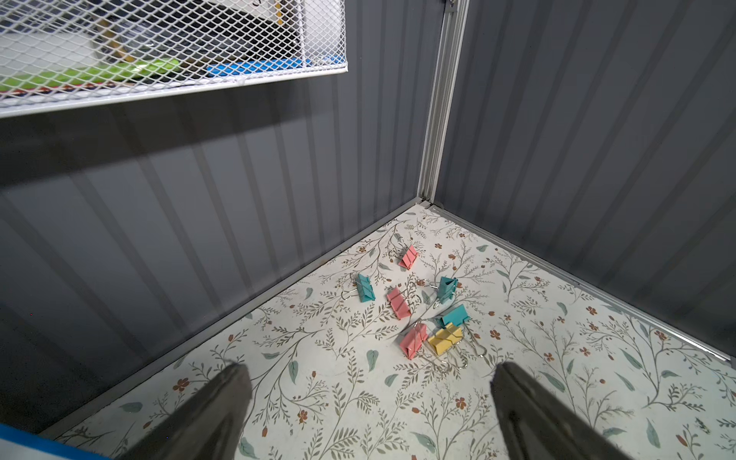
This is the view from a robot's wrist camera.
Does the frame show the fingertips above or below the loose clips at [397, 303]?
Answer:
Below.
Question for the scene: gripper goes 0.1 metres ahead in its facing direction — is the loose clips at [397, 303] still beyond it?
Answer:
Yes.
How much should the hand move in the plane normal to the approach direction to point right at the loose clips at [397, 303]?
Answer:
Right: 53 millimetres and down: 225 millimetres.
